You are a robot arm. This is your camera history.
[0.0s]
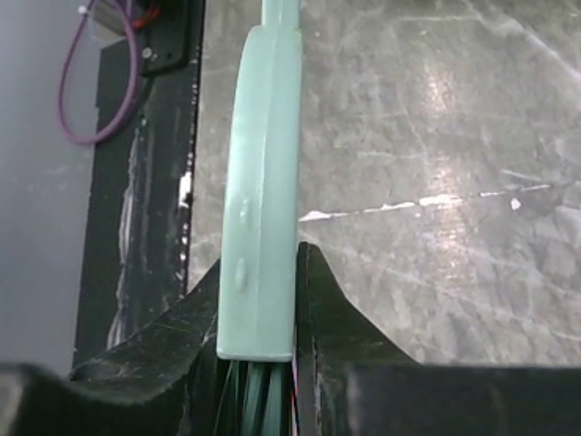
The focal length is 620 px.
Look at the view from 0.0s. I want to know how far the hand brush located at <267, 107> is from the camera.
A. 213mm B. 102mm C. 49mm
B
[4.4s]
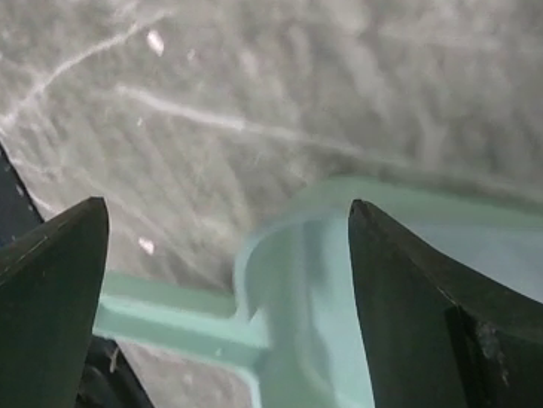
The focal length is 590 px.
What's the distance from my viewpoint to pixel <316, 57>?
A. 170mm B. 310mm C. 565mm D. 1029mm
A
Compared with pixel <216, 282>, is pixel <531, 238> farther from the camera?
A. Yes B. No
B
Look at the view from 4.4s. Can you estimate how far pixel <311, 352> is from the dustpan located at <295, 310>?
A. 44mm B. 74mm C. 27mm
C
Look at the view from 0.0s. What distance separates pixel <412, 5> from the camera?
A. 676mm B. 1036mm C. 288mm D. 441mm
D
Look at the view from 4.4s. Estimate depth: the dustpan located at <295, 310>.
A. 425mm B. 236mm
B
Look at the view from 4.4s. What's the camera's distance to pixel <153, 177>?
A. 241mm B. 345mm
A
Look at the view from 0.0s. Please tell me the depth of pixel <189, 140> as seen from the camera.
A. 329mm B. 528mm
B
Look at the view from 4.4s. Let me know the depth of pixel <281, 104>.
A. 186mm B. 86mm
A
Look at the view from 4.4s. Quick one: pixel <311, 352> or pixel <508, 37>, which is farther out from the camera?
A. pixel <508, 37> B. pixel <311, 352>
B
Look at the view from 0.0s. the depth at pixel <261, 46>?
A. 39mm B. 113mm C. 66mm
B
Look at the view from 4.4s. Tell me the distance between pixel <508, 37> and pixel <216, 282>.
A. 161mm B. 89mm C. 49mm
A
